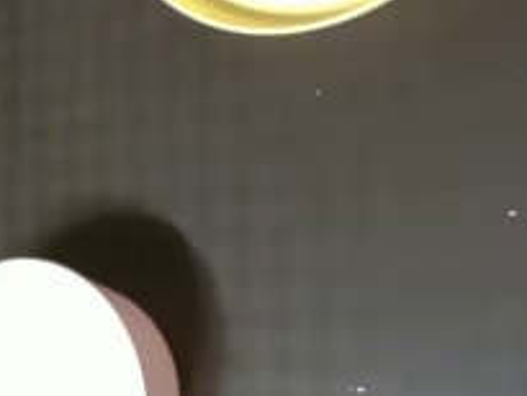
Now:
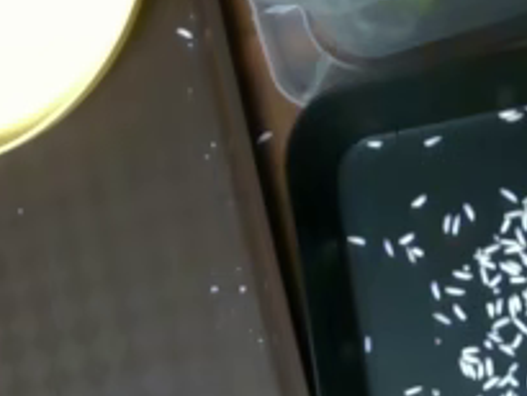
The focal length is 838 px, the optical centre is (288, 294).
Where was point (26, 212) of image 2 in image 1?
[325, 94]
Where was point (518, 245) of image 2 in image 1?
out of view
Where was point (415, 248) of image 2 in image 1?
out of view
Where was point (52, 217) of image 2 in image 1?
[351, 105]
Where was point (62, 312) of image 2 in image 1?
[342, 204]
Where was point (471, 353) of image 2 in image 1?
out of view
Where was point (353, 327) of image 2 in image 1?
out of view
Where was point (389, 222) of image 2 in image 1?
out of view
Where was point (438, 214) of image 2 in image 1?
out of view
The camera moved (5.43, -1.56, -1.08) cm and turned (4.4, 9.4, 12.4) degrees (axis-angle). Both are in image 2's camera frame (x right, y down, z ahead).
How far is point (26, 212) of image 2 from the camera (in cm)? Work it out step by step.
In image 1: (325, 94)
Lens distortion: small
With the camera's turn undone = (325, 94) rotated by (-4.4, -9.4, -12.4) degrees = (152, 170)
Disparity in x = 152 - 26 = 126 px
Pixels from centre = 152 - 288 = -136 px
Depth = (focal length · move right - pixels from centre · move ahead) / disparity = (838 · 5.43 - (-136) · (-1.08)) / 126 = (4550.34 - 146.88) / 126 = 4403.46 / 126 = 34.9 cm
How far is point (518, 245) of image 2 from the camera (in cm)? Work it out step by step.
In image 1: out of view, so can't triangulate
Depth ≈ 29.8 cm
